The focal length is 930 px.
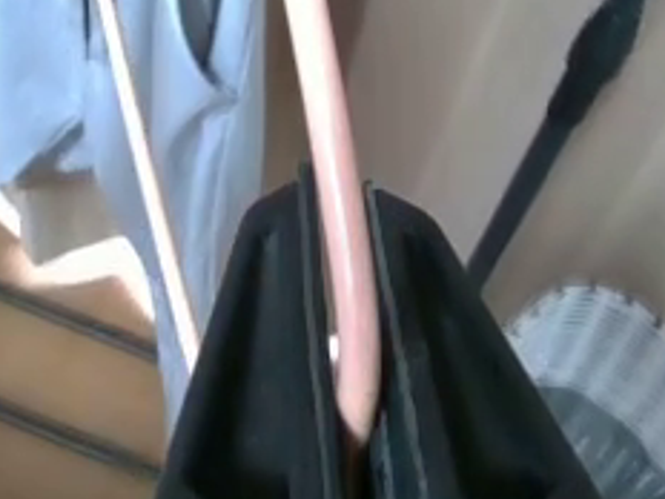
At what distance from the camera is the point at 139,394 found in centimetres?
123.3

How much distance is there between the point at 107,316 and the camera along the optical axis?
1.286 metres

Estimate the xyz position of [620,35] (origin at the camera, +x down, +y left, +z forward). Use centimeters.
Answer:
(-11.8, -15.8, 52.6)

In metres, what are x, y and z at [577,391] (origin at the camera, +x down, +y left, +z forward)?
(0.151, -0.259, 1.009)

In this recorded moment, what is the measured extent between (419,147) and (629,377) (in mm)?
314

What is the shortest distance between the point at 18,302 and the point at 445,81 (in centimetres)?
70.9

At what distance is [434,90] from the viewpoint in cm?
88.7

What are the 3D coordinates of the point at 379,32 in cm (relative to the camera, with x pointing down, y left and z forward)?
(-20.0, -4.2, 86.3)

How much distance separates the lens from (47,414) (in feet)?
3.928

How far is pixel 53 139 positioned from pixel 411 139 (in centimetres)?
37.7

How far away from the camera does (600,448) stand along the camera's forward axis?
3.393ft

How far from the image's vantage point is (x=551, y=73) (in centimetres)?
81.4

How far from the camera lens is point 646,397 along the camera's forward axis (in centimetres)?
95.8

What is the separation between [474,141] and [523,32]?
0.143m

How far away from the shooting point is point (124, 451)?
3.880ft

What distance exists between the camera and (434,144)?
944 mm
